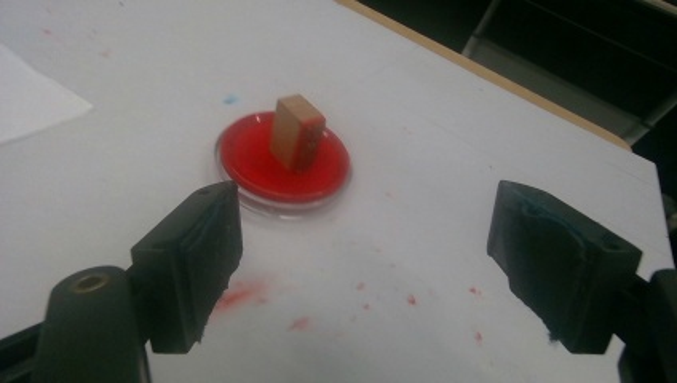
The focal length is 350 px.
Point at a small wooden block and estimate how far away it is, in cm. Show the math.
Location: (299, 118)
Edge pixels: (290, 170), (303, 98)
Apparent span = √((303 - 290)² + (170 - 98)²) = 73 px
Real span ≈ 3.9 cm
Distance from the camera = focal length × real span / apparent span = 350 × 3.9 / 73 = 18.7 cm
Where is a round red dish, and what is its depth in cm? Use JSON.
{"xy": [253, 168], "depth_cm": 18.8}
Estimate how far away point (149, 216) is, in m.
0.169
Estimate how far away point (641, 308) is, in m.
0.064
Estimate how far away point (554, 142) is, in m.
0.340
